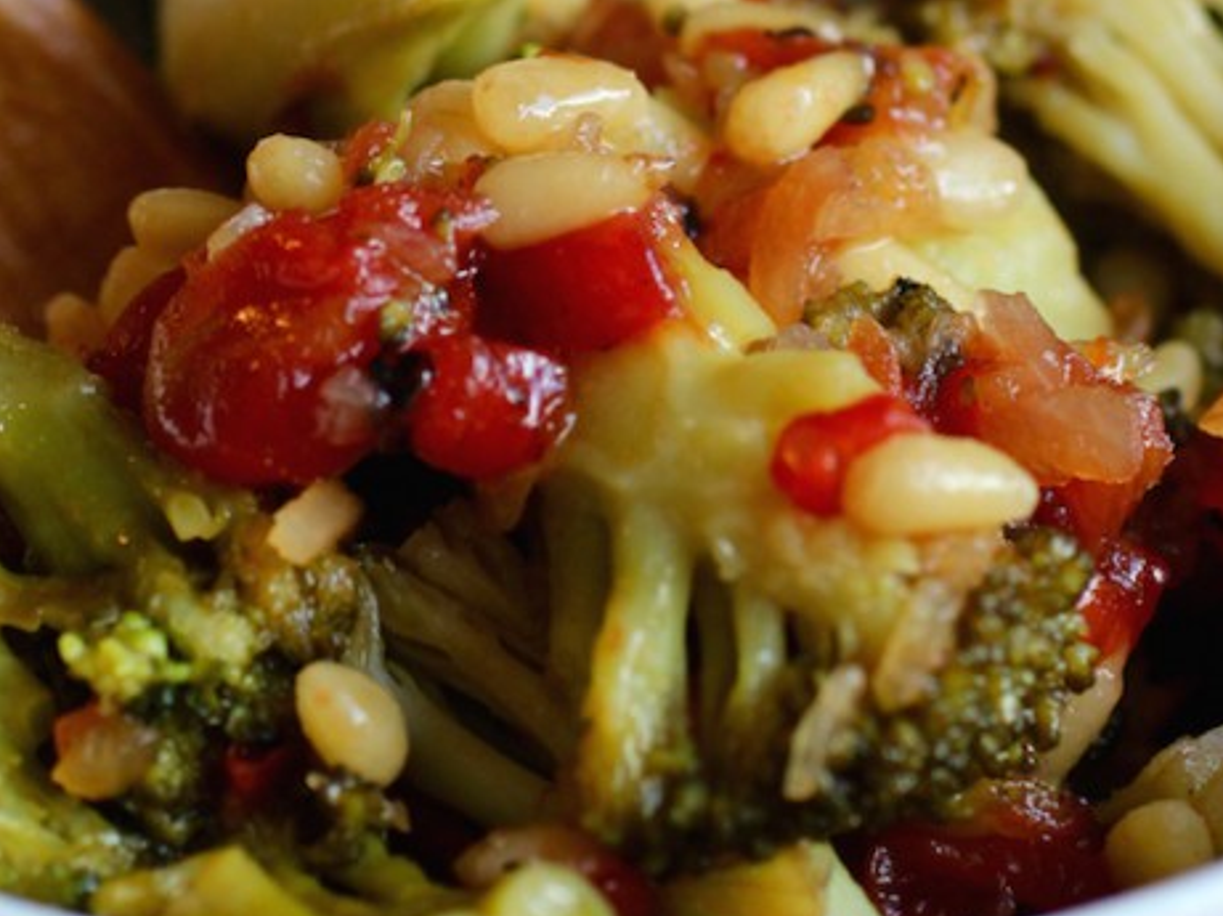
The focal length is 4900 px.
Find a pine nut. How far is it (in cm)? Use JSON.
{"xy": [935, 487], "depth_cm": 30.3}
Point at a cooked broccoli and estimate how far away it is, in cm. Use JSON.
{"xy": [728, 622], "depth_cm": 31.2}
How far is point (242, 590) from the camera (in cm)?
31.8
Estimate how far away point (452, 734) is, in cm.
32.1
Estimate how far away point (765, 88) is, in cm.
35.0
